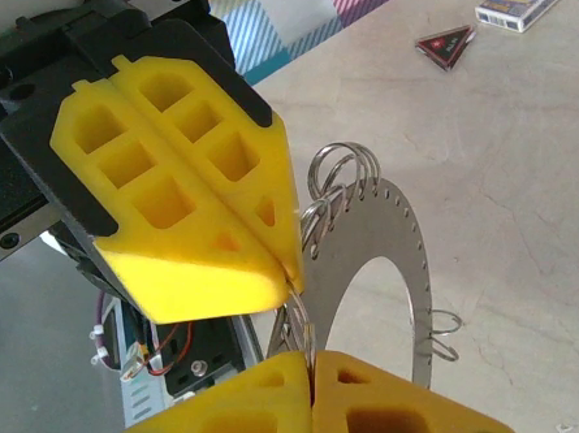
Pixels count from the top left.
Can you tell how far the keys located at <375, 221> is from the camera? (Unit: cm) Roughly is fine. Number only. 18
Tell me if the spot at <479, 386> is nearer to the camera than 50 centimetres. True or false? true
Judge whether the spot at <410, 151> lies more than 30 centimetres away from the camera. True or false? true
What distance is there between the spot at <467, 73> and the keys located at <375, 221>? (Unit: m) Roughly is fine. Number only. 0.40
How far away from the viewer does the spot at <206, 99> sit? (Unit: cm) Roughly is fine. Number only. 12
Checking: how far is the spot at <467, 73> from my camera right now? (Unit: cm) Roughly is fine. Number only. 51
